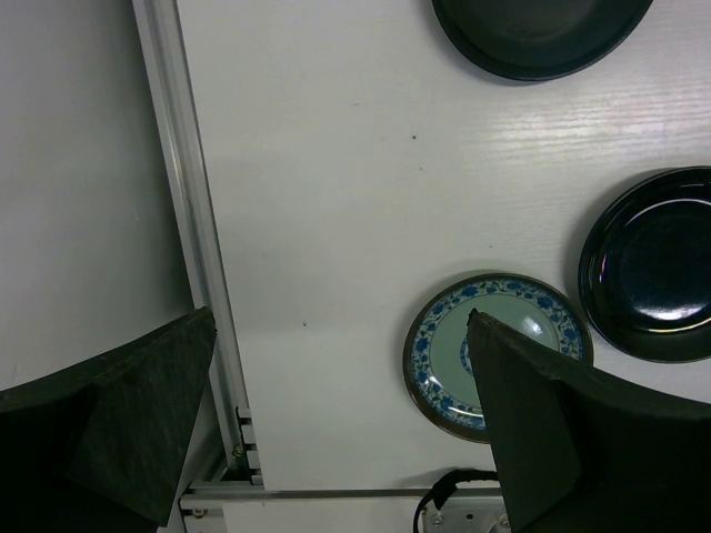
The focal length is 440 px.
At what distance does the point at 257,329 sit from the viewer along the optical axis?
38.1 centimetres

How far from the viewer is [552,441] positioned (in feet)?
0.280

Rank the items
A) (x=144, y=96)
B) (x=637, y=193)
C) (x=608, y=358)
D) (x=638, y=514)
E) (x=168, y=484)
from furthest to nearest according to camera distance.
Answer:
(x=144, y=96) → (x=608, y=358) → (x=637, y=193) → (x=168, y=484) → (x=638, y=514)

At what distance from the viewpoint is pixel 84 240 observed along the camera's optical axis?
0.346m

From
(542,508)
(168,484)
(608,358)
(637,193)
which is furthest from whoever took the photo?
(608,358)

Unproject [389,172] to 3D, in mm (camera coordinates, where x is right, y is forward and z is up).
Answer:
(23, 337, 73)

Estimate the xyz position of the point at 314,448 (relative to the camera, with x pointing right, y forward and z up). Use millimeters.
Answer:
(-42, 405, -169)

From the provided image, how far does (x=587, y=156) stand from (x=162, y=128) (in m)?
0.346

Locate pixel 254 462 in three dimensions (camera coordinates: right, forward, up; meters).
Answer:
(-0.105, 0.432, -0.195)

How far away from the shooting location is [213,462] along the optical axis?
0.467 metres

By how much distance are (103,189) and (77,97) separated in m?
0.073

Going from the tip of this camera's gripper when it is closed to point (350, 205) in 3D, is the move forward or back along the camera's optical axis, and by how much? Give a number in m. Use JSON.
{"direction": "forward", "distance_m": 0.198}

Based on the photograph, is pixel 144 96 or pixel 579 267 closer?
pixel 579 267

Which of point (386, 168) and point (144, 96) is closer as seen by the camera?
point (386, 168)

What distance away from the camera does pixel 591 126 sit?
0.315m

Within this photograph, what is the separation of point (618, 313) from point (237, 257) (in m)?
0.310

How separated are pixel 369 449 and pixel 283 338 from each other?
0.131 meters

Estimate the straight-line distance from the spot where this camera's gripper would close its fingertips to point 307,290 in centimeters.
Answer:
22.2

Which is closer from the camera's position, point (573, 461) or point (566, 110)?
point (573, 461)

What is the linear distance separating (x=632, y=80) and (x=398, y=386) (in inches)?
11.65

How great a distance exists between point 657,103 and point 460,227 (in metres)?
0.162

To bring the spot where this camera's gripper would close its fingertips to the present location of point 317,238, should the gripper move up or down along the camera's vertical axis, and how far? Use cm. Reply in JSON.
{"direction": "up", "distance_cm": 4.2}

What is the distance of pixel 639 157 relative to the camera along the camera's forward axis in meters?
0.317

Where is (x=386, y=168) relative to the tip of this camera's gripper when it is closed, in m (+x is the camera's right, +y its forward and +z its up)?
(0.027, 0.187, 0.095)

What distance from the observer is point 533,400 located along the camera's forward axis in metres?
0.094

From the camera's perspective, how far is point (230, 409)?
44.0 cm

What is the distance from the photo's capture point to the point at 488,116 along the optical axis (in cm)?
32.0
